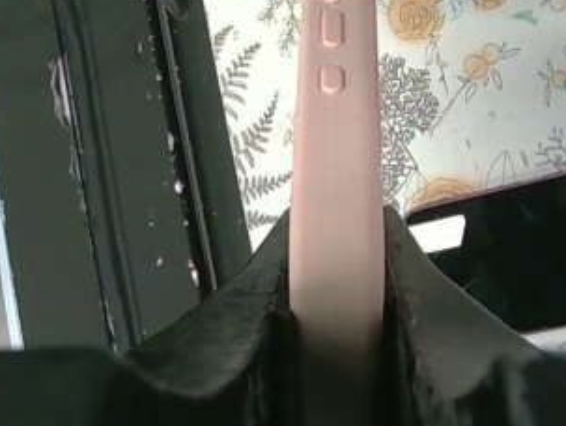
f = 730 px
How far off is point (561,344) from whoever took this picture?
Answer:
351 mm
I'd like to know which is nearer the camera: point (430,55) or point (126,316).
Answer:
point (430,55)
For this image, determine the depth of point (84,109).
Answer:
439 mm
Of point (62,64) and point (254,327), is the latter farther from the camera?
Answer:
no
Along the viewing direction, how far away is point (96,212)?
Answer:
438 mm
Tell me the distance between point (430,55) and point (126,316).
Answer:
226 mm
Any idea how far point (254,327) is from point (561,344)?
Answer:
301 mm
